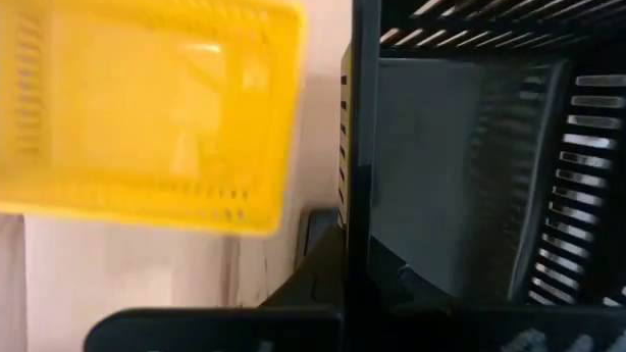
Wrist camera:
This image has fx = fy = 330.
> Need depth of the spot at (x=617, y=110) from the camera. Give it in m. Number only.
0.170
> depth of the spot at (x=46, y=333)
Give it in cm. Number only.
24.0
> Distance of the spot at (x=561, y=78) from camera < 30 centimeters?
yes
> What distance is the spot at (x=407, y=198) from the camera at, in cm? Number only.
18.3
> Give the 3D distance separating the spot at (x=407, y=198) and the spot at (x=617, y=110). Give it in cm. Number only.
11.6
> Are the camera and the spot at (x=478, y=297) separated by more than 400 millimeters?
no
